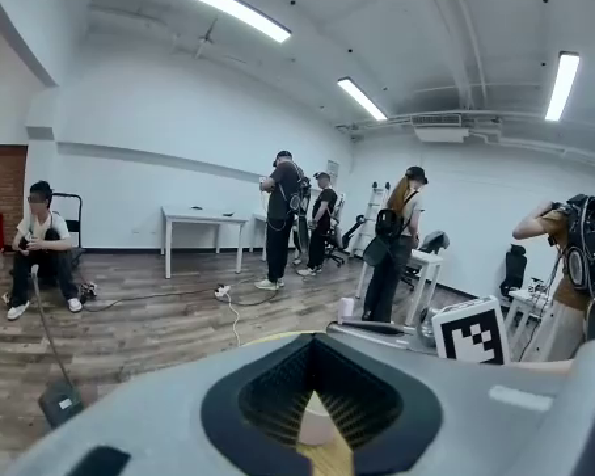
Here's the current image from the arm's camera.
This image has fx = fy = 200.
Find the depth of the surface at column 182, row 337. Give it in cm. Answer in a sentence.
From the viewpoint of this photo, the surface at column 182, row 337 is 121.7 cm away.
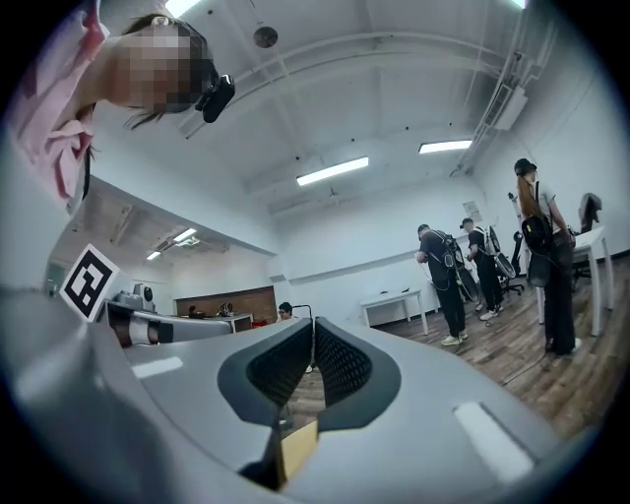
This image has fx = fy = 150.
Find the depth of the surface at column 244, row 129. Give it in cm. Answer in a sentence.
From the viewpoint of this photo, the surface at column 244, row 129 is 170.8 cm away.
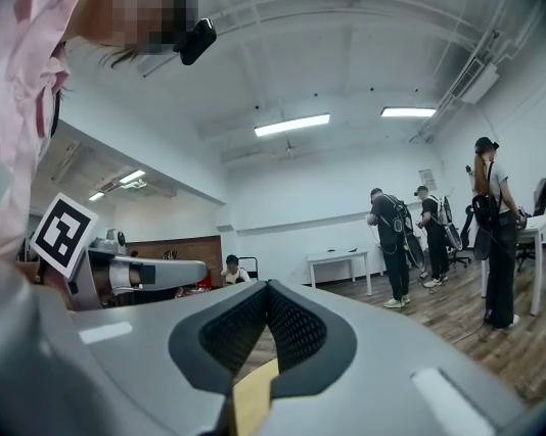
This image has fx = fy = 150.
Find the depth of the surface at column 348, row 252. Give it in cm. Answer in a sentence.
From the viewpoint of this photo, the surface at column 348, row 252 is 247.1 cm away.
